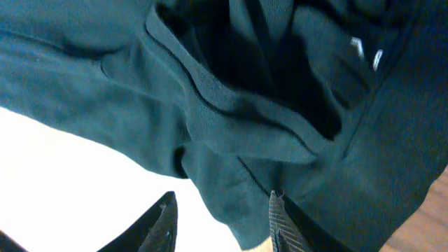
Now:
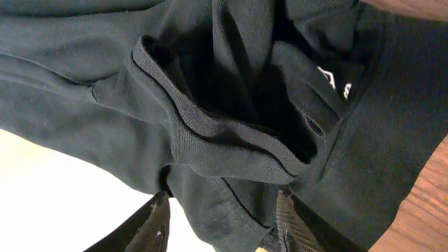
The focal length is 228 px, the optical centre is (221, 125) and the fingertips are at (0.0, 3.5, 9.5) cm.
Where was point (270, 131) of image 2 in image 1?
[291, 106]
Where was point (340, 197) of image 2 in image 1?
[364, 177]
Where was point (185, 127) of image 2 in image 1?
[202, 100]
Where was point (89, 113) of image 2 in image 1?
[101, 95]
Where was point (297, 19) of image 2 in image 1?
out of view
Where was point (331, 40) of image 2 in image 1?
[360, 3]
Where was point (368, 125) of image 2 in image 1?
[399, 98]
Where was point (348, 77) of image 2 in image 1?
[379, 43]
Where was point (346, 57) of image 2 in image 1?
[377, 22]
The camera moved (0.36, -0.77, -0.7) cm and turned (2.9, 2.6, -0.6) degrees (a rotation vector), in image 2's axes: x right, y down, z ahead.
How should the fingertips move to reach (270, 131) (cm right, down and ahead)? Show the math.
Same point in image 1: (291, 106)
Lens distortion: small
Corrected for the turn = (291, 106) rotated by (-2.9, -2.6, 0.6) degrees = (280, 118)
Parallax in y = 118 - 131 = -13 px
Pixels from centre = 118 - 125 = -7 px
Depth = (focal length * move down - pixels from centre * move ahead) / parallax = (228 * (-0.77) - (-7) * (-0.7)) / (-13) = (-175.56 - 4.9) / (-13) = -180.46 / (-13) = 13.9 cm
Right of the camera = (x - centre x) * depth / focal length = (270 - 221) * 13.9 / 228 = 3.0 cm
Down from the camera = (y - centre y) * depth / focal length = (131 - 125) * 13.9 / 228 = 0.4 cm
From the fingertips = (right, down, depth) - fingertips = (3.0, 0.4, 13.9) - (0.0, 3.5, 9.5) = (3.0, -3.1, 4.4) cm
Between the fingers? no
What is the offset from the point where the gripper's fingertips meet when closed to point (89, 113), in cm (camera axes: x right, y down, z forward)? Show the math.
Same point in image 1: (101, 95)
Lens distortion: small
Corrected for the turn = (101, 95) rotated by (-2.9, -2.6, 0.6) degrees = (88, 105)
Parallax in y = 105 - 113 = -8 px, too small to triangulate
Depth by eye: about 23.4 cm
Right of the camera: about -13.7 cm
Down from the camera: about -1.2 cm
From the fingertips = (right, down, depth) - fingertips = (-13.7, -1.2, 23.4) - (0.0, 3.5, 9.5) = (-13.7, -4.7, 13.9) cm
Between the fingers? no
